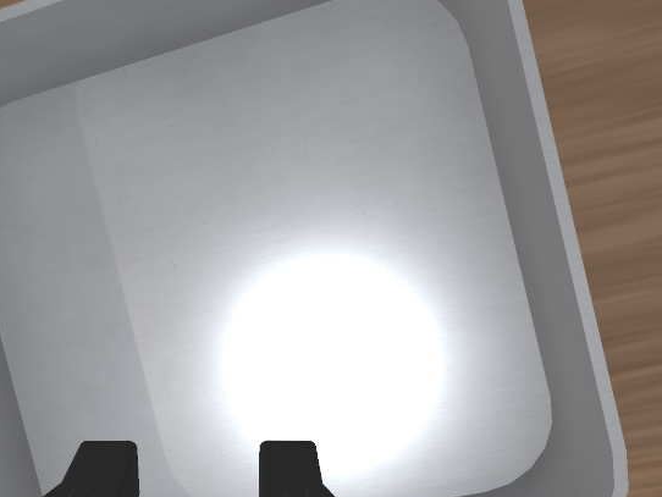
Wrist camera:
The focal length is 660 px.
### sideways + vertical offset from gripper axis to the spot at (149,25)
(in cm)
3.4 left, 9.7 up

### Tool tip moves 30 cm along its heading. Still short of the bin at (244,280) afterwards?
No

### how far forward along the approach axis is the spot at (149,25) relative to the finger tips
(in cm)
19.6

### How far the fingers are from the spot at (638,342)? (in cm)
25.2

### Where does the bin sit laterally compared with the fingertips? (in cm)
0.6 right

